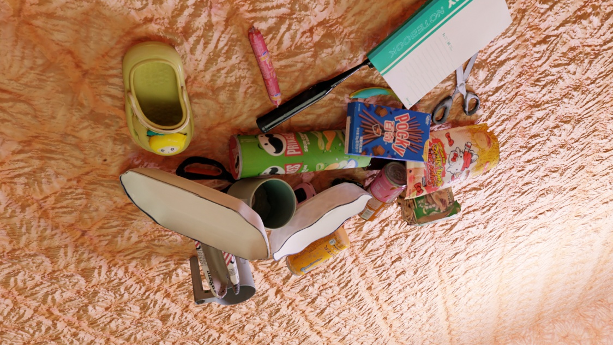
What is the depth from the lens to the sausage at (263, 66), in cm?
70.5
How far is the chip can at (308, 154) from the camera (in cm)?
82.6
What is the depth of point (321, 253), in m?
1.09
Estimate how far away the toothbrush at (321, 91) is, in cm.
76.4
